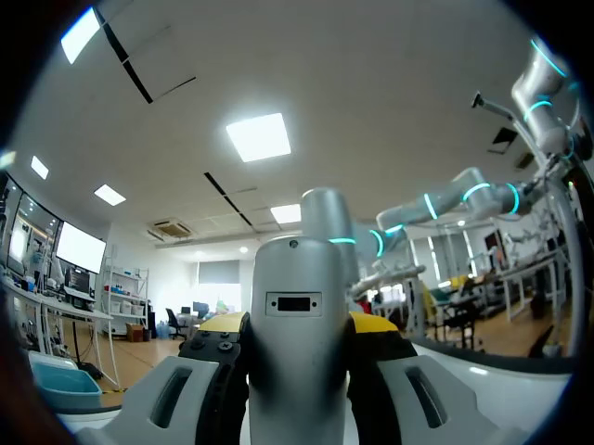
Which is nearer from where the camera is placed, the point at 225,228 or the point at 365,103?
the point at 365,103

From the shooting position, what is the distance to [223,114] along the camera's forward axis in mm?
1595

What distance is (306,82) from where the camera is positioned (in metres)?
1.404

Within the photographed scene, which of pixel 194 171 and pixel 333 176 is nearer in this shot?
pixel 194 171

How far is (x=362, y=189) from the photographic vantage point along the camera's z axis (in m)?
3.040

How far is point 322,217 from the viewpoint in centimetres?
35.7

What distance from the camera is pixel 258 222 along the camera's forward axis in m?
3.830

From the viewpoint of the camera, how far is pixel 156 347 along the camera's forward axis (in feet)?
8.194

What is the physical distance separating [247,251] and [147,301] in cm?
297.6

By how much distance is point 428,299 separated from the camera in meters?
2.130

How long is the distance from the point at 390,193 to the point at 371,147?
1.225 metres

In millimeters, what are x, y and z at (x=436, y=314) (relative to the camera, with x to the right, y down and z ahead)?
(1851, 1171, 2051)

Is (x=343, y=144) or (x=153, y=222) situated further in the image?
(x=153, y=222)

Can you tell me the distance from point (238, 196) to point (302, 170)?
1084 mm

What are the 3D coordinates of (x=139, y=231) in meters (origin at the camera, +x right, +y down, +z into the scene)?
(-3.801, 0.038, 3.458)

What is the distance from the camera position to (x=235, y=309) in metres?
4.628

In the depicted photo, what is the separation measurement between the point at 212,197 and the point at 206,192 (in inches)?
6.72
